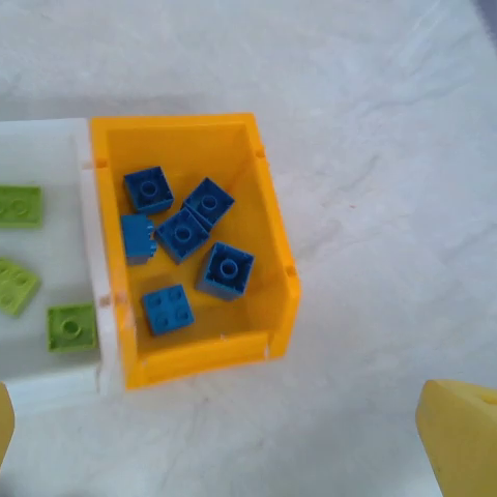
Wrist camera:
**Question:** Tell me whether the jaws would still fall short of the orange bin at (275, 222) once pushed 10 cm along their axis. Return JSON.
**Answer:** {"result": true}

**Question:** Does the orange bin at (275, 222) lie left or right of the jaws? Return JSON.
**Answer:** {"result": "right"}

